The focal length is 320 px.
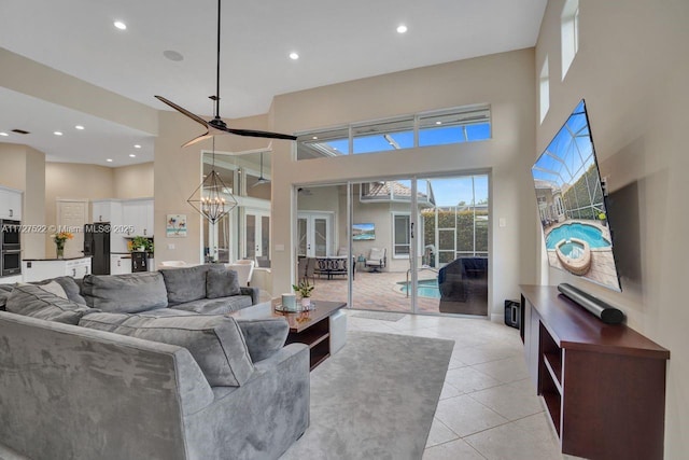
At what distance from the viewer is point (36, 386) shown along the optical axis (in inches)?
67.4

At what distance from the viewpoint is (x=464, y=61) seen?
5.07 m

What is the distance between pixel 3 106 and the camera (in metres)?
5.46

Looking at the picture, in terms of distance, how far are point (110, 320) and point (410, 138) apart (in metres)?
4.91

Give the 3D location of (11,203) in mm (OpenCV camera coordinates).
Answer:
(-7183, -580, 7000)

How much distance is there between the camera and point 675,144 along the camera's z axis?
1533mm

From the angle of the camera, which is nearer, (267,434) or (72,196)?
(267,434)

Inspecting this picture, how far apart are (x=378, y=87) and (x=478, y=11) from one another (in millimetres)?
1950

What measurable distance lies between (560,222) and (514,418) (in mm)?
1522

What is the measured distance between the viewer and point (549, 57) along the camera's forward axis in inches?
155

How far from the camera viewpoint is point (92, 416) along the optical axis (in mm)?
1511

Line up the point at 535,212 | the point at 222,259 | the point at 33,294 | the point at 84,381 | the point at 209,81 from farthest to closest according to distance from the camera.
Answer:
the point at 222,259
the point at 209,81
the point at 535,212
the point at 33,294
the point at 84,381

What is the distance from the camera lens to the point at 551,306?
2543 mm

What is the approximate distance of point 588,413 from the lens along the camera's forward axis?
1.64m

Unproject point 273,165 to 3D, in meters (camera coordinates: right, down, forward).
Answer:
(-1.38, -1.27, 6.38)

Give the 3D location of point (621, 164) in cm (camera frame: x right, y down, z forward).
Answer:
(178, -42, 208)

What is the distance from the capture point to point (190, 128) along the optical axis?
23.5ft

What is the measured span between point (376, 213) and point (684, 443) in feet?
15.3

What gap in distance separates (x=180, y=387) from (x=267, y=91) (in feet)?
19.5

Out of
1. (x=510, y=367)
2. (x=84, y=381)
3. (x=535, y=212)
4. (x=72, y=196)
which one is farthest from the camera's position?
(x=72, y=196)

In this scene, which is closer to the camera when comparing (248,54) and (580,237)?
(580,237)

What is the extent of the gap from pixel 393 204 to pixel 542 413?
3819mm

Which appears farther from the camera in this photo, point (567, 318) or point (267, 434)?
point (567, 318)
